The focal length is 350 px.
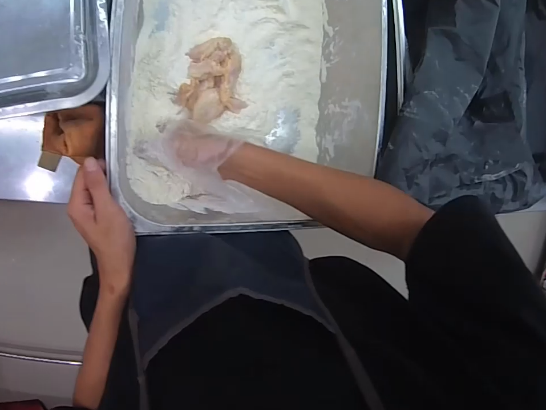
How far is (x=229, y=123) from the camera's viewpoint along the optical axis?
1.608 ft

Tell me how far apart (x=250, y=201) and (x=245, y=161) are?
0.055 meters

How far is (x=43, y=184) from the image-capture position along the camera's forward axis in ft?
1.390

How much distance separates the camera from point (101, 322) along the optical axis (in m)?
0.320

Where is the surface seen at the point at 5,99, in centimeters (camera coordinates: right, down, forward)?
(-27.2, -10.6, 27.4)

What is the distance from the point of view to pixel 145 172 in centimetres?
40.0

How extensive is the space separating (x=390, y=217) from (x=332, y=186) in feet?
0.229

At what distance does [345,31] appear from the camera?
45.1 cm

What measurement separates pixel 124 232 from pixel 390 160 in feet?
1.025

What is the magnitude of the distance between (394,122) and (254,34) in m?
0.236

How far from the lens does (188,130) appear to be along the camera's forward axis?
394 mm

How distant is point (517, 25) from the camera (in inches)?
18.73

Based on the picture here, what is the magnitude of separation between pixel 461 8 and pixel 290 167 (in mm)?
324

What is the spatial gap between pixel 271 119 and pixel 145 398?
1.363 feet

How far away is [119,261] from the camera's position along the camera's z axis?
1.028 ft

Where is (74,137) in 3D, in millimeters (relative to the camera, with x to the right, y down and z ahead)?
(-201, -68, 314)

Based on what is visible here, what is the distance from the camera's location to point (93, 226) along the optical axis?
30.0 cm

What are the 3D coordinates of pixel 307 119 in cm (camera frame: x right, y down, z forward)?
(5.5, -13.2, 53.6)
